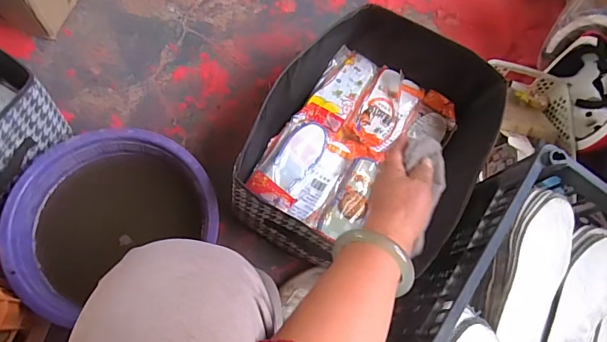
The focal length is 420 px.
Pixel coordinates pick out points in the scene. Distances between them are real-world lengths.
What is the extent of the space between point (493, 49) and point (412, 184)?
74.6 cm

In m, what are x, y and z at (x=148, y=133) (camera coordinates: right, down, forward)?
(-0.246, -0.060, 0.659)

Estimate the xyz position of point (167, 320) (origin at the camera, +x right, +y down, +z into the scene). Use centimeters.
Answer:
(-7.9, 8.7, 24.3)

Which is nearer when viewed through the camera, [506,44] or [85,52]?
[85,52]

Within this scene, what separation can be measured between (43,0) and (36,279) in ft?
1.592

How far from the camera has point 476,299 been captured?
1.959 feet

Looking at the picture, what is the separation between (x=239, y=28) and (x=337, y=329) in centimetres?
75.3

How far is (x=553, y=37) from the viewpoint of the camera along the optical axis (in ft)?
3.039

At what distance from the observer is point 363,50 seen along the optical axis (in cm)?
84.8

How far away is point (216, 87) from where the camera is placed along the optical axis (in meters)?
0.822

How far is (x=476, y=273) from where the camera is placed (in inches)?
19.38

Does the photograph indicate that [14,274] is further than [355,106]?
No

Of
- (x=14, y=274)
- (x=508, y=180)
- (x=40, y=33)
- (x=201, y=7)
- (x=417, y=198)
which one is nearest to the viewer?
(x=417, y=198)

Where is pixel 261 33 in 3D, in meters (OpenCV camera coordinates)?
(-0.091, -0.301, 0.912)

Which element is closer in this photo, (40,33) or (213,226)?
(213,226)

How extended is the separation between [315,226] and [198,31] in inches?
18.96

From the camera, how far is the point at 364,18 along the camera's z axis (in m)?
0.801

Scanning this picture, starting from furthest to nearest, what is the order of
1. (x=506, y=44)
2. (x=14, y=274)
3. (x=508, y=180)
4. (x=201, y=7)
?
(x=506, y=44)
(x=201, y=7)
(x=508, y=180)
(x=14, y=274)

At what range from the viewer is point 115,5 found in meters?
0.862

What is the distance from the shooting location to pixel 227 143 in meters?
0.797

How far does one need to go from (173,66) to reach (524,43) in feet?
2.823

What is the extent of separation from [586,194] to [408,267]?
384 mm

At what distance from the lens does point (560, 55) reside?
3.010 ft
